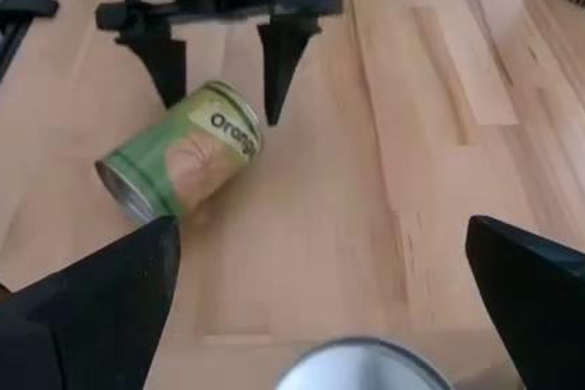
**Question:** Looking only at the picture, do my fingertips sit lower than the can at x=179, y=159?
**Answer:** yes

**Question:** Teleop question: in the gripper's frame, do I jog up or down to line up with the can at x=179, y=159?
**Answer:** down

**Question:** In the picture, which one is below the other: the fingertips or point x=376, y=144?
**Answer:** the fingertips

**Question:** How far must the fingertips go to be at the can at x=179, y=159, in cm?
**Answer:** 19.1 cm

